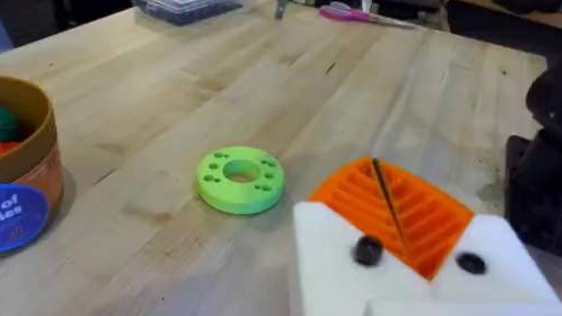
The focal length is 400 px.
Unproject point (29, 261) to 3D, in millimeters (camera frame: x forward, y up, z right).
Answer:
(321, -83, -201)

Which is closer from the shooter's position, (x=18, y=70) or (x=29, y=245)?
(x=29, y=245)

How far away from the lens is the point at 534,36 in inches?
67.35

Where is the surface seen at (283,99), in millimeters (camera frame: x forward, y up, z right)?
(578, 84, 4)

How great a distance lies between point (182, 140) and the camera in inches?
18.60

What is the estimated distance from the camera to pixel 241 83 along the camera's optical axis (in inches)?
23.57

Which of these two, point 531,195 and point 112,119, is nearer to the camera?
point 531,195

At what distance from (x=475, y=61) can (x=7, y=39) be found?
61.84 inches

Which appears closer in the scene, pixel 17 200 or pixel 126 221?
pixel 17 200

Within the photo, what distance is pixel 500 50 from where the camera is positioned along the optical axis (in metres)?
0.839

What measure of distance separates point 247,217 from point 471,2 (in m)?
1.897

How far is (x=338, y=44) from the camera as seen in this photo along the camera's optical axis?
0.763m

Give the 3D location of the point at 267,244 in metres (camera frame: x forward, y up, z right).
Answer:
(0.363, -0.078, -0.012)

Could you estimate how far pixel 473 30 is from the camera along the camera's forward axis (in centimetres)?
168.5

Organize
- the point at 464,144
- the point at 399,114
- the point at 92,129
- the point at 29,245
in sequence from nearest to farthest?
the point at 29,245 → the point at 92,129 → the point at 464,144 → the point at 399,114

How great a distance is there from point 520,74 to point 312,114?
45.2 centimetres

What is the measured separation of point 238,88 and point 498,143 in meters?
0.366

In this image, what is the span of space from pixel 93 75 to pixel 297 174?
1.094ft

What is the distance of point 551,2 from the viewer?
1.781 m

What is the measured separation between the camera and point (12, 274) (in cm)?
30.9

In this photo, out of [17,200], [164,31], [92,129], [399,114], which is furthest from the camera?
[164,31]

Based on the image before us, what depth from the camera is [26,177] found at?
292 millimetres

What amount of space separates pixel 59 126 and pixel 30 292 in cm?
22.4
